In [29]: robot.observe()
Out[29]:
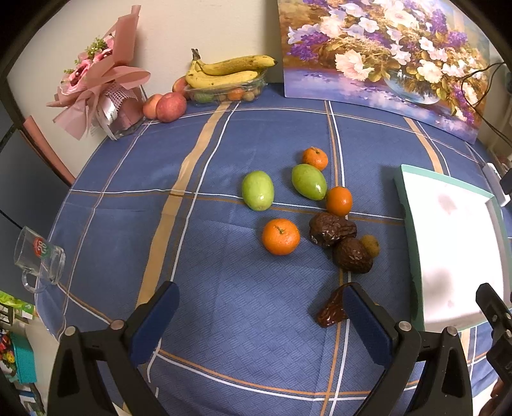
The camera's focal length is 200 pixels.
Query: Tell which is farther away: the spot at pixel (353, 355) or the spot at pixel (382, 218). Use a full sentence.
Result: From the camera's viewpoint, the farther of the spot at pixel (353, 355) and the spot at pixel (382, 218) is the spot at pixel (382, 218).
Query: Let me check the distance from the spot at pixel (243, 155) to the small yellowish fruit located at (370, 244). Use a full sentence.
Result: The vector from the spot at pixel (243, 155) to the small yellowish fruit located at (370, 244) has a length of 21.6 cm.
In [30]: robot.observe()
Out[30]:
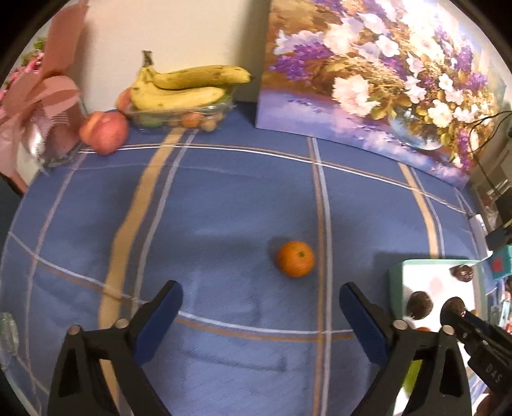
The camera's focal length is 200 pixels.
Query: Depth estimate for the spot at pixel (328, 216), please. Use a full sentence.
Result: The image puts the spot at pixel (328, 216) at a depth of 22.6 cm.
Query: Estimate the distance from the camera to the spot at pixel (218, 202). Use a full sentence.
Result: In this image, the depth of the spot at pixel (218, 202) is roughly 22.1 cm.
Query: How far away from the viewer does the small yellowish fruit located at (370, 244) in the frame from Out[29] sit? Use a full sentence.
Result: The small yellowish fruit located at (370, 244) in the frame from Out[29] is at a depth of 18.5 cm.
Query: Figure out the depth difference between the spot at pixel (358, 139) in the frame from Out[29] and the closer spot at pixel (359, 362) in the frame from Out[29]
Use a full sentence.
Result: Along the optical axis, the spot at pixel (358, 139) in the frame from Out[29] is offset behind the spot at pixel (359, 362) in the frame from Out[29] by 13.7 cm.
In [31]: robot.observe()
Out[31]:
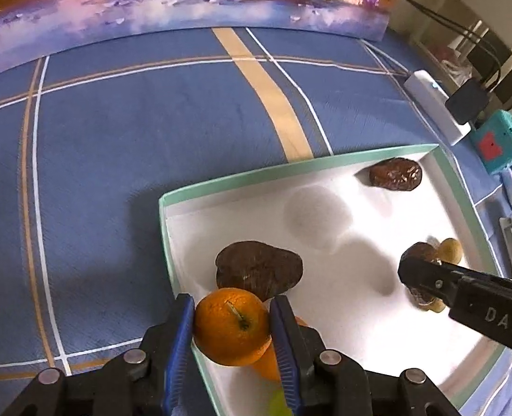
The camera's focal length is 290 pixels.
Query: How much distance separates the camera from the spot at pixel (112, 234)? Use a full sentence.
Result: The range from the camera to the spot at pixel (112, 234) is 16.7 cm.
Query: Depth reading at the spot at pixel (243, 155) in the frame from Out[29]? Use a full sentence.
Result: Looking through the camera, the spot at pixel (243, 155) in the frame from Out[29] is about 28.8 cm away.
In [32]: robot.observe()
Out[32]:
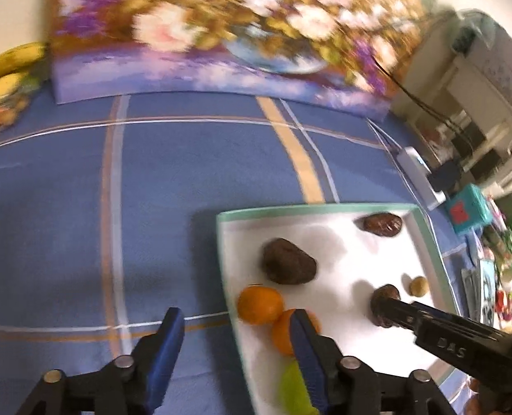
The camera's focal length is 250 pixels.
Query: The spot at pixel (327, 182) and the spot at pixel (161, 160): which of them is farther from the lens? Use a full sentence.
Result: Between the spot at pixel (327, 182) and the spot at pixel (161, 160), the greater distance from the camera belongs to the spot at pixel (327, 182).
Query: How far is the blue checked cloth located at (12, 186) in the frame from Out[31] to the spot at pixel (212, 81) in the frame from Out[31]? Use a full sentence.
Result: A straight line from the blue checked cloth located at (12, 186) in the frame from Out[31] to the spot at pixel (212, 81) in the frame from Out[31] would be 19.1 cm long.
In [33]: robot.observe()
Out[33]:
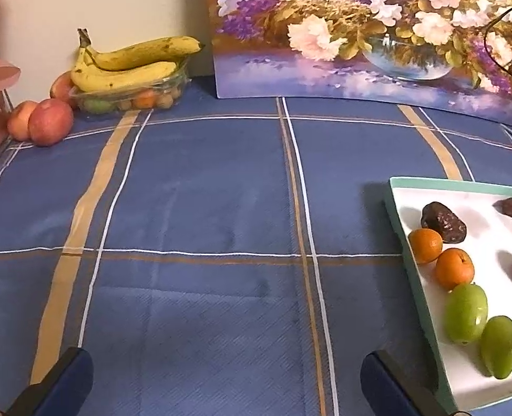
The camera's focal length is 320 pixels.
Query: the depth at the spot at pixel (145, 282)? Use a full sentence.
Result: Relative to the camera, the spot at pixel (145, 282) sits at a depth of 25.9 cm.
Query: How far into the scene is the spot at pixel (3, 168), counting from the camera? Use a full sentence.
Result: The spot at pixel (3, 168) appears at a camera distance of 39.3 cm.
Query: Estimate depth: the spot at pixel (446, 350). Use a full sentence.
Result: The camera depth at the spot at pixel (446, 350) is 21.3 cm.
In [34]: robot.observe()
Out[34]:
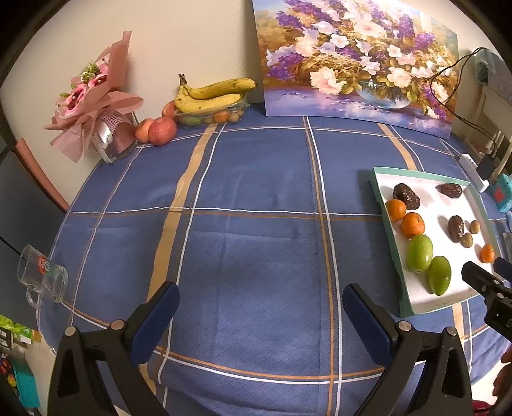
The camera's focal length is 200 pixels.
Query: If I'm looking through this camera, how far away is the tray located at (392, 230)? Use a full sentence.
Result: Looking through the camera, the tray located at (392, 230) is about 20.8 cm away.
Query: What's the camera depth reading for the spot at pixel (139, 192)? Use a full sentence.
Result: From the viewpoint of this photo, the spot at pixel (139, 192) is 33.4 cm away.
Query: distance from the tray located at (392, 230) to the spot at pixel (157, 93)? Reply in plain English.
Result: Straight-line distance, the tray located at (392, 230) to the spot at pixel (157, 93): 64.1 cm.
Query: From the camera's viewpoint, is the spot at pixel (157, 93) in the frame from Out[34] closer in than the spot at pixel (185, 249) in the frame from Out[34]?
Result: no
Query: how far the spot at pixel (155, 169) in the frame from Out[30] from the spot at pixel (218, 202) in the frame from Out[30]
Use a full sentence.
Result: The distance separating the spot at pixel (155, 169) in the frame from Out[30] and the spot at pixel (218, 202) in the frame from Out[30] is roughly 11.1 cm.
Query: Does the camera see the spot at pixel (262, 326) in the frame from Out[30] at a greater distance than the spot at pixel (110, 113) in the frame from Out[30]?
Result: no
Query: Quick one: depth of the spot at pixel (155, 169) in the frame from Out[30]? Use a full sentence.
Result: Along the camera's viewing axis, the spot at pixel (155, 169) in the frame from Out[30] is 23.8 cm out.
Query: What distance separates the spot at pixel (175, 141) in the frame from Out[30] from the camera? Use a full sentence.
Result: The spot at pixel (175, 141) in the frame from Out[30] lies at roughly 27.0 cm from the camera.
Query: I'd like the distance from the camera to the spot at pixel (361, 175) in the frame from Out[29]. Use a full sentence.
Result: The spot at pixel (361, 175) in the frame from Out[29] sits 24.9 cm from the camera.
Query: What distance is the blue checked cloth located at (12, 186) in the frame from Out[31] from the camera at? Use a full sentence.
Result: As far as I can tell, the blue checked cloth located at (12, 186) in the frame from Out[31] is 15.5 cm from the camera.
